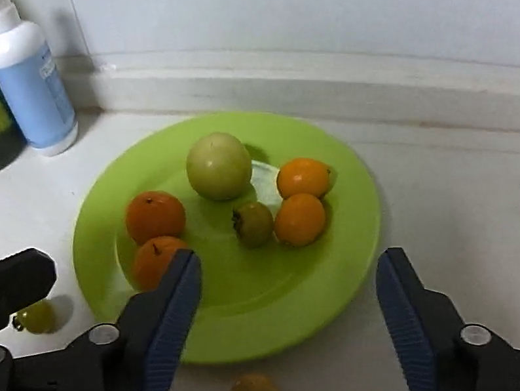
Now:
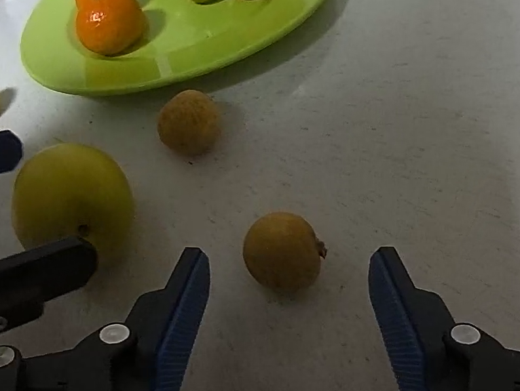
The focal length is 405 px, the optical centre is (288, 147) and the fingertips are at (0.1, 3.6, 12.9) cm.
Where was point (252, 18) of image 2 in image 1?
[303, 277]
